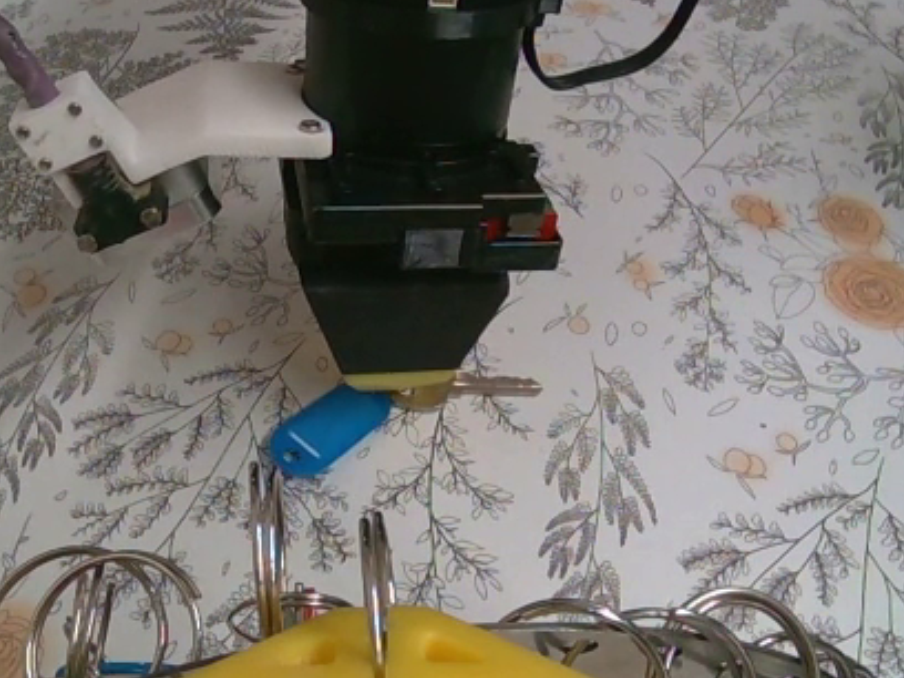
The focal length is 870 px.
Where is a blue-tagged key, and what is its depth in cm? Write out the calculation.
Pixel: (333, 426)
Edge pixels: (313, 404), (348, 450)
Apparent size = sqrt((348 - 313)^2 + (450 - 404)^2) = 58 px
Physical size ≈ 1.9 cm
Distance = focal length * physical size / apparent size = 870 * 1.9 / 58 = 28.5 cm
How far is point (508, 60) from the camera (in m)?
0.212
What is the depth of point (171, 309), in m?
0.328
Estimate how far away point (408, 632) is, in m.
0.083
